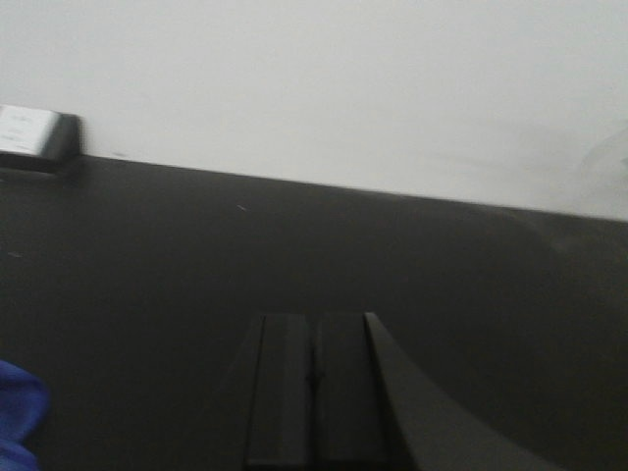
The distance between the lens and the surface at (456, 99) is 78 cm.
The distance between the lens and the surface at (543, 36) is 73 cm.
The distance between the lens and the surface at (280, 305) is 51 cm.
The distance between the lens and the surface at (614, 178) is 85 cm.
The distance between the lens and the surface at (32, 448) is 34 cm.
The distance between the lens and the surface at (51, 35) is 73 cm.
